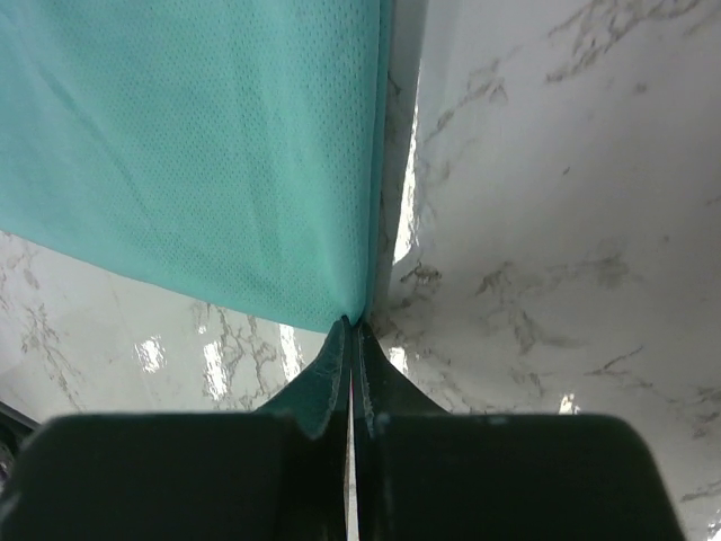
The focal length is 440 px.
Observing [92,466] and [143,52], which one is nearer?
[92,466]

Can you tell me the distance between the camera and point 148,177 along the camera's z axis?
0.159m

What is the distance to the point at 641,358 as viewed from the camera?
11.2cm

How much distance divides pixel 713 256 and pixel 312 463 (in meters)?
0.099

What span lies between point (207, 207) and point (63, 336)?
7.40 inches

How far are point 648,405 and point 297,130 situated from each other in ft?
0.395

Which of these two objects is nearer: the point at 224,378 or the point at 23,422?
the point at 224,378

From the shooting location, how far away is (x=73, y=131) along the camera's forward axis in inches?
6.55

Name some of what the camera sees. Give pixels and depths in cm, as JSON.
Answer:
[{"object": "teal cloth", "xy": [225, 147], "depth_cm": 13.9}]

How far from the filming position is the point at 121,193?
0.170m

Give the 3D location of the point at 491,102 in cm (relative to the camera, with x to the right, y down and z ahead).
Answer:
(3.1, -3.9, 10.2)

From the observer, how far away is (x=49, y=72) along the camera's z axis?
0.156m

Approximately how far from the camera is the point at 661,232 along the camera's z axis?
0.098 meters

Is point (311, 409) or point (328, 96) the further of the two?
point (328, 96)

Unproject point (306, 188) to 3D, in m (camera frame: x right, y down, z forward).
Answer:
(-0.015, -0.024, 0.129)

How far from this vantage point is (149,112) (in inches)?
5.76

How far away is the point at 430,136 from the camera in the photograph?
0.112m

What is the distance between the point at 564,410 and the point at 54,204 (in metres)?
0.219
